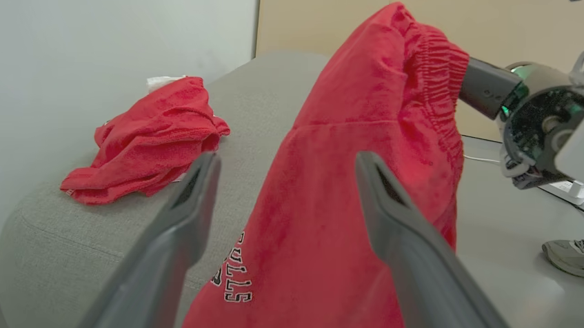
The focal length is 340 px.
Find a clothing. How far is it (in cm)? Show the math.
Position in the image: (154, 138)
Opposite edges: (72, 196), (209, 105)
Span in the image = sqrt((209 - 72)**2 + (196 - 105)**2) = 164 px
Physical span ~ 19.2 cm
Depth = focal length * physical span / span in the image = 340 * 19.2 / 164 = 39.8 cm
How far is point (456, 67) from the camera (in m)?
0.180
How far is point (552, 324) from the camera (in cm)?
69.1
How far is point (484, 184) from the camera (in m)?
1.164
